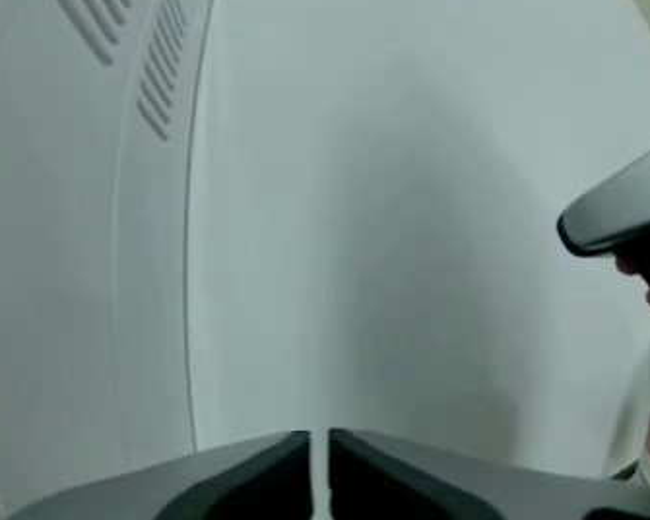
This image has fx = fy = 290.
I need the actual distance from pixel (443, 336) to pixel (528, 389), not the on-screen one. 0.132m
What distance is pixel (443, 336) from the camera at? 0.249m
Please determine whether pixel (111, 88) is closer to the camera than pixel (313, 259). yep
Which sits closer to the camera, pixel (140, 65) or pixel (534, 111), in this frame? pixel (140, 65)
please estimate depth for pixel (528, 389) 0.259m
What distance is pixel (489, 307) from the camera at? 0.259m
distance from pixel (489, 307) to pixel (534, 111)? 0.247m
